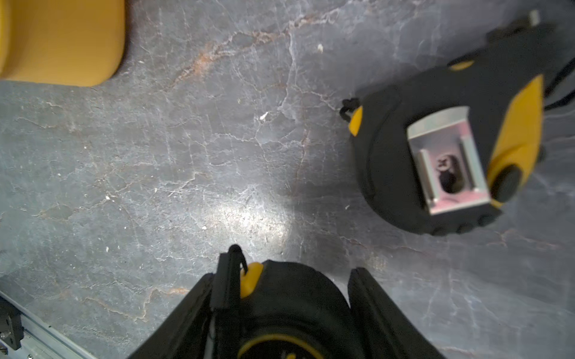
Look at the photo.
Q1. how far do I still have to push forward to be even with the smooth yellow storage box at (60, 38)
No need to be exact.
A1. The smooth yellow storage box at (60, 38) lies ahead of the gripper tips, along the gripper axis, by 7 centimetres.

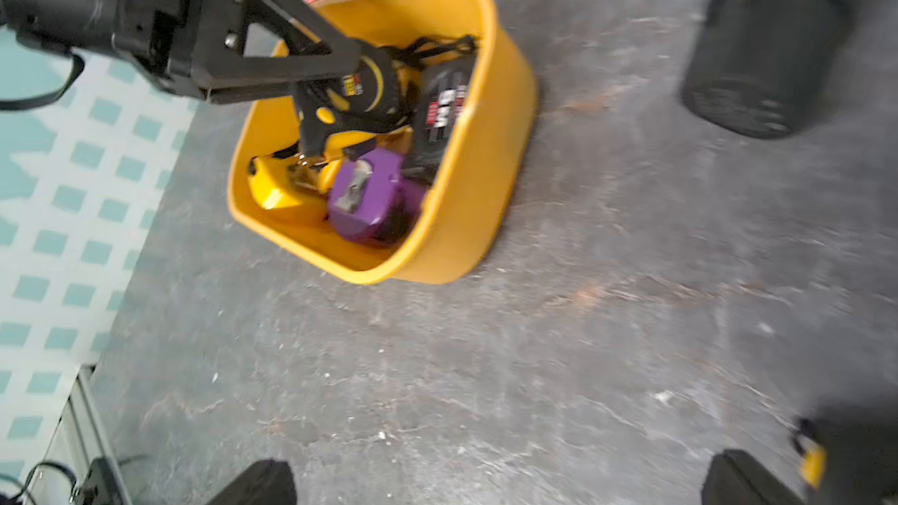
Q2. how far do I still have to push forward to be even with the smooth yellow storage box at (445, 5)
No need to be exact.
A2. The smooth yellow storage box at (445, 5) lies ahead of the gripper tips, along the gripper axis, by 24 centimetres.

